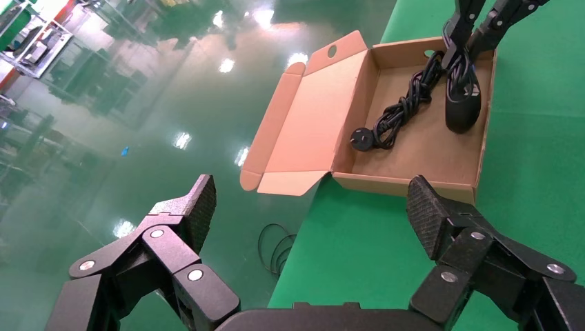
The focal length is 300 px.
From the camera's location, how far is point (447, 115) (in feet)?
1.295

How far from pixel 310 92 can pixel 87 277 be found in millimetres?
525

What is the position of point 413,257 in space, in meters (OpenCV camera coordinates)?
(0.152, 0.112, 0.378)

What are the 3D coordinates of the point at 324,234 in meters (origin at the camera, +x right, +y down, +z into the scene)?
(0.047, 0.099, 0.452)

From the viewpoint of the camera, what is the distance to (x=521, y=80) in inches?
15.79

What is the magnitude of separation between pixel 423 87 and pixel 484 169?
0.148 meters

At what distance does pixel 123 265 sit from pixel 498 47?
0.534 meters

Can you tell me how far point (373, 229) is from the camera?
0.418m

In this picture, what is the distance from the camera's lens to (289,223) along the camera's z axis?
4.505 feet

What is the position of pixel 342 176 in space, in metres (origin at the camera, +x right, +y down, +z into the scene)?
(0.068, 0.011, 0.418)

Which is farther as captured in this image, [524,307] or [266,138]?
[266,138]

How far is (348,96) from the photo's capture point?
0.488 meters

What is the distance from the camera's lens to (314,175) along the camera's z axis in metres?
0.473

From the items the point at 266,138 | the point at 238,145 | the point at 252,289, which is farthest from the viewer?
the point at 238,145

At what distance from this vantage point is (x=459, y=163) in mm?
392

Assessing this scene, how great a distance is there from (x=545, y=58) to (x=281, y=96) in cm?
42.7

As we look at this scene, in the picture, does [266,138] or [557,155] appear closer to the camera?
[557,155]

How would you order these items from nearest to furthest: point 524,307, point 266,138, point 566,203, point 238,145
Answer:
1. point 524,307
2. point 566,203
3. point 266,138
4. point 238,145

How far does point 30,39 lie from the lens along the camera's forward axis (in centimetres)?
365.8

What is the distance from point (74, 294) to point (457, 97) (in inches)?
15.93

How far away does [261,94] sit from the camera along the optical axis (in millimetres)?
1855

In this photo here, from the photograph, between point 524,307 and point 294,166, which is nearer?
point 524,307

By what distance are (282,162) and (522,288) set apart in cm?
46.2
